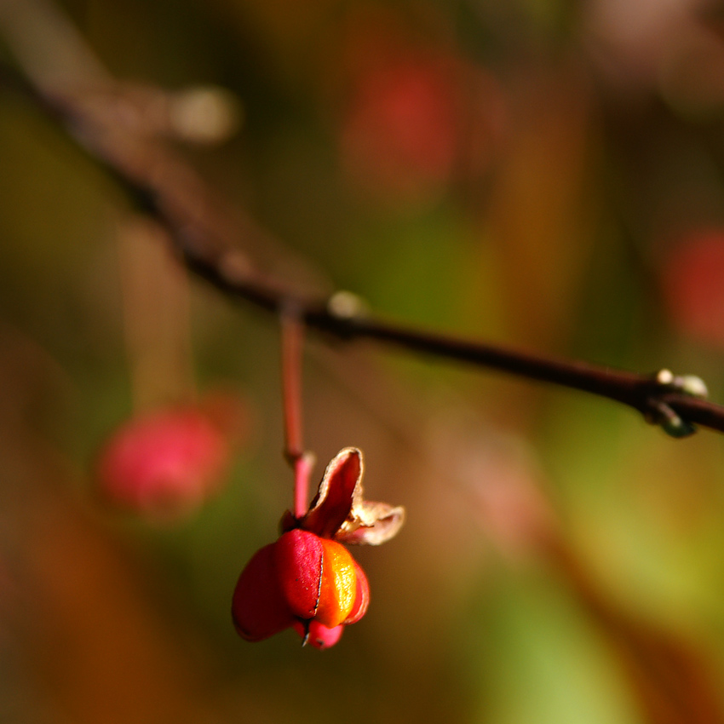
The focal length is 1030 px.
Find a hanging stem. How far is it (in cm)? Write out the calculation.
Pixel: (294, 407)
Edges: (289, 308), (301, 516)
Size in pixels = √((301 − 289)² + (516 − 308)²) = 208 px
Real size ≈ 1.6 cm
Distance from the camera = focal length × real size ÷ size in pixels = 1030 × 1.6 ÷ 208 = 7.9 cm
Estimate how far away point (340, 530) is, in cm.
6.6
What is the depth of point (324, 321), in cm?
8.3
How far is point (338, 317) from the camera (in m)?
0.081
